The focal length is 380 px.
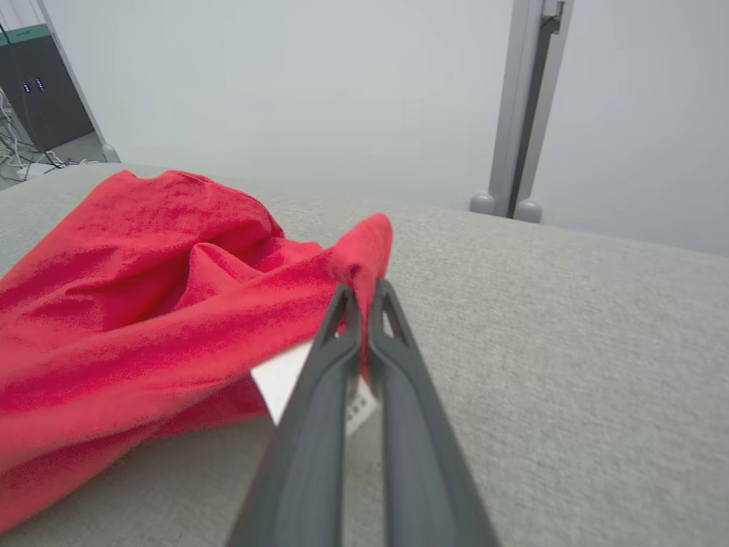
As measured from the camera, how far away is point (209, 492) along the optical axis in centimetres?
14.8

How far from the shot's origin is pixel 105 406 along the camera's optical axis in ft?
0.368

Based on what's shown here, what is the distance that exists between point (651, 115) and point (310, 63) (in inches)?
19.03

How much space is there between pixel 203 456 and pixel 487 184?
21.10 inches

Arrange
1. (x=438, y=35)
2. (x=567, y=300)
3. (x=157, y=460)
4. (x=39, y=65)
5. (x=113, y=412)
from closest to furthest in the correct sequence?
(x=113, y=412), (x=157, y=460), (x=567, y=300), (x=438, y=35), (x=39, y=65)

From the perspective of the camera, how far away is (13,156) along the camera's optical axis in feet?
5.550

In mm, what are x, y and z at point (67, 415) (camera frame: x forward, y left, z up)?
(113, 93, -44)

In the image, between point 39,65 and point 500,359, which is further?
point 39,65

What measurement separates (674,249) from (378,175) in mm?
459

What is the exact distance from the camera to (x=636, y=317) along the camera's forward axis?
20.9 cm

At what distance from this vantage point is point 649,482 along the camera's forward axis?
139mm

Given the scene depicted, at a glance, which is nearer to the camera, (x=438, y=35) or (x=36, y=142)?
(x=438, y=35)

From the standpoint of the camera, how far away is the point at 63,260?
179 mm

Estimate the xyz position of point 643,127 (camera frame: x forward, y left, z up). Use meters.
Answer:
(0.440, -0.343, 0.180)

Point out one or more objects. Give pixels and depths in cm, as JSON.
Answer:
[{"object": "fabric", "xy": [113, 304], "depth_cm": 17.9}]

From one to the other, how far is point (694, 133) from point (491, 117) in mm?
240

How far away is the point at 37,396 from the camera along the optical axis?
4.87 inches

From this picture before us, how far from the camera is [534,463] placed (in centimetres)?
14.8
